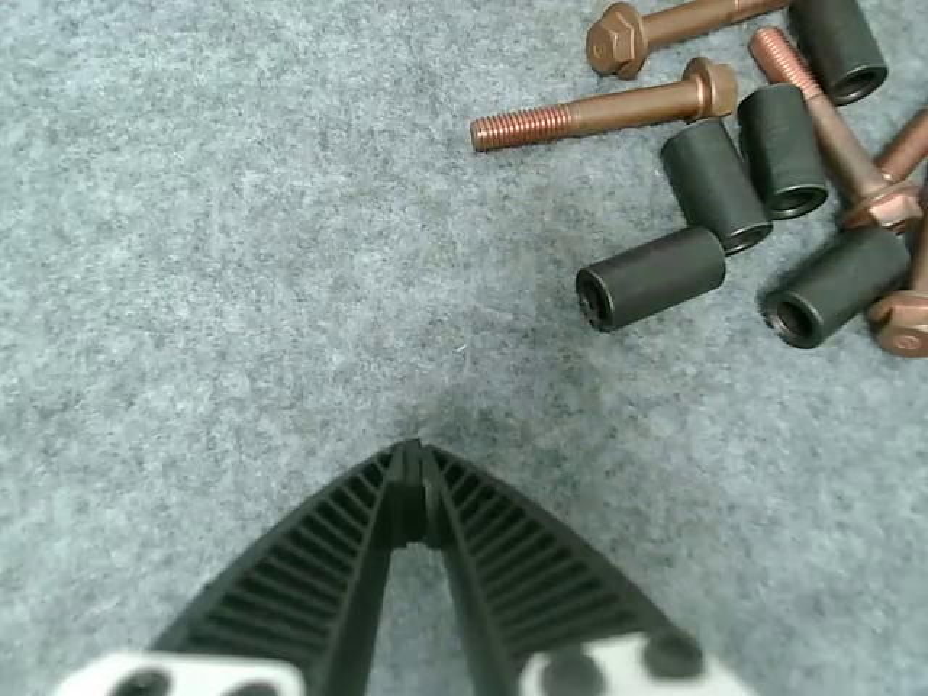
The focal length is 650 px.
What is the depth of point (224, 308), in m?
0.172
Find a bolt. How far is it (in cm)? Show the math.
Location: (602, 115)
Edge pixels: (470, 128), (736, 82)
Size in pixels = sqrt((736 - 470)**2 + (128 - 82)**2) = 270 px
Actual size ~ 7.6 cm
Depth = focal length * actual size / size in pixels = 650 * 7.6 / 270 = 18.3 cm
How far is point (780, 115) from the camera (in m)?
0.181
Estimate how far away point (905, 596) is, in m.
0.158
